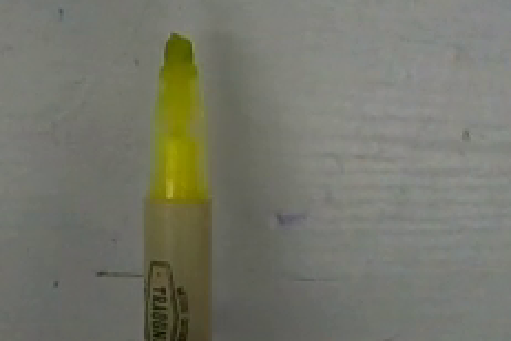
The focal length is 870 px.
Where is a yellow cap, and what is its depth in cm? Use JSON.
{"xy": [180, 145], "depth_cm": 13.3}
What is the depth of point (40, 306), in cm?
16.4
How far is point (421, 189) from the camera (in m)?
0.155
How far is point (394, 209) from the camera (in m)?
0.156
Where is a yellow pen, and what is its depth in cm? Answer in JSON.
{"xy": [180, 200], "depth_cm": 13.3}
